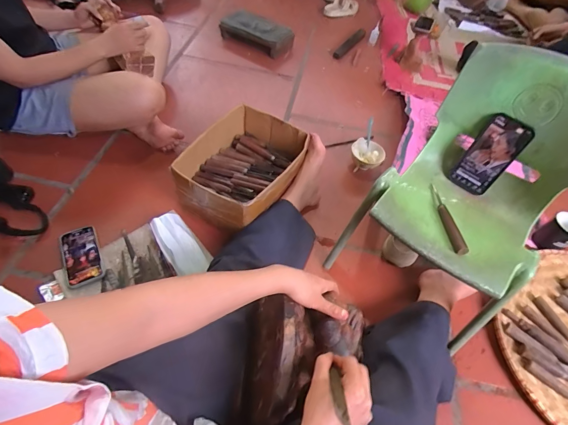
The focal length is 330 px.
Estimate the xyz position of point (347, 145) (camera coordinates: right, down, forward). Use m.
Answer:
(0.207, -0.217, 1.061)

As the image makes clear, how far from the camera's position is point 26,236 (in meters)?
0.77

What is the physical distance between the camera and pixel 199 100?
1.16 m

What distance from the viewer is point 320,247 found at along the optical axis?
85.5cm

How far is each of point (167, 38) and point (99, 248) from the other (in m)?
0.77

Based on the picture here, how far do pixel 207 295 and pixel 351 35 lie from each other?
1.53 m

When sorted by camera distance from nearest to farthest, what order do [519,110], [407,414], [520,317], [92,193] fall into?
[407,414]
[519,110]
[520,317]
[92,193]

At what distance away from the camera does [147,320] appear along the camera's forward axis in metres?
0.34

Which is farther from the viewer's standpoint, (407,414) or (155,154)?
(155,154)

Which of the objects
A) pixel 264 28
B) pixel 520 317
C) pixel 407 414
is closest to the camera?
pixel 407 414

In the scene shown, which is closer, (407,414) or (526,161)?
(407,414)

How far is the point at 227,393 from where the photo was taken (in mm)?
522

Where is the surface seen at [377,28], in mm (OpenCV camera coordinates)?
(433, -856, 1526)

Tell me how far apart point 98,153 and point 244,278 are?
755mm

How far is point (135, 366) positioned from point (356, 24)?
169.4 centimetres

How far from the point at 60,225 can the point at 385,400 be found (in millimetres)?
805

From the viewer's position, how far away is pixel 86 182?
891 mm

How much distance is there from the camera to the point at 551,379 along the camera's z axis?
706 millimetres

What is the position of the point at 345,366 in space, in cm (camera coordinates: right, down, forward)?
(7.9, 19.8, 42.0)

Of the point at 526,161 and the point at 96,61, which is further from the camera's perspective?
the point at 96,61

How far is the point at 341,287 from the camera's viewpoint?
0.81 meters

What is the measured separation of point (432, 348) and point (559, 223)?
0.59 m

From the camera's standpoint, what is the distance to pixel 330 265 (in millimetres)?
807
